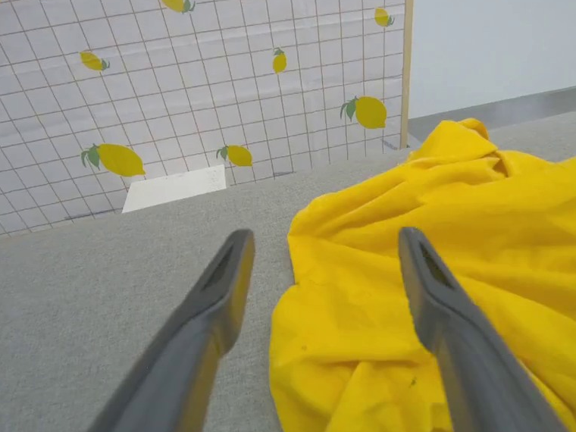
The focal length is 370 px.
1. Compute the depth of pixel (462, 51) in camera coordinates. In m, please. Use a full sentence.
In camera coordinates, pixel (462, 51) has a depth of 1.009 m.
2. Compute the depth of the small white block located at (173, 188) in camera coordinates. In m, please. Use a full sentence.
In camera coordinates, the small white block located at (173, 188) has a depth of 0.832 m.
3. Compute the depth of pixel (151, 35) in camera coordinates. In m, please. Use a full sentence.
In camera coordinates, pixel (151, 35) has a depth of 0.706 m.
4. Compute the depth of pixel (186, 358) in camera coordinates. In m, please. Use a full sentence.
In camera coordinates, pixel (186, 358) has a depth of 0.067 m.
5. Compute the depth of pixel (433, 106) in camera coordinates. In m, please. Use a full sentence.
In camera coordinates, pixel (433, 106) has a depth of 1.092 m.
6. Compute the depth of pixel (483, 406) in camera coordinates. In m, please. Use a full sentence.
In camera coordinates, pixel (483, 406) has a depth of 0.059 m.
